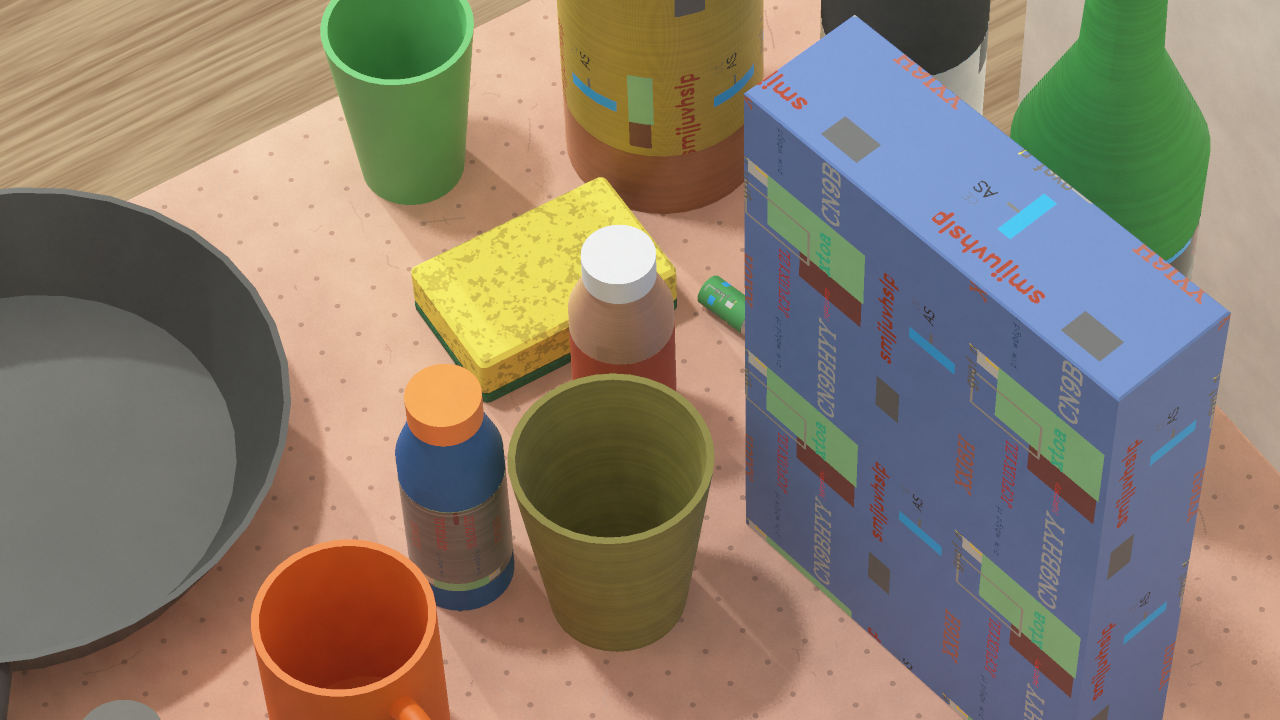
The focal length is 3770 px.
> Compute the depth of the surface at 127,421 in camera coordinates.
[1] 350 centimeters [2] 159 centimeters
2
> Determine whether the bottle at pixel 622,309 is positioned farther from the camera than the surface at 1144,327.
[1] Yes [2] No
1
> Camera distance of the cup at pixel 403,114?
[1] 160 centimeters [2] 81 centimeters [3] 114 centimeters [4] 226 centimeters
1
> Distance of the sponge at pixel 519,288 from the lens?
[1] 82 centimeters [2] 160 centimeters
2
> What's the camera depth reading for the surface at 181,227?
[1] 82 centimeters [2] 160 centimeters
2
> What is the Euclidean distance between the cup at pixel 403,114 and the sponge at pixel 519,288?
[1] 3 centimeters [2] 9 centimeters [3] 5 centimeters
2
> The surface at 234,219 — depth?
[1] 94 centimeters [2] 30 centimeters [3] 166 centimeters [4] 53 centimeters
3
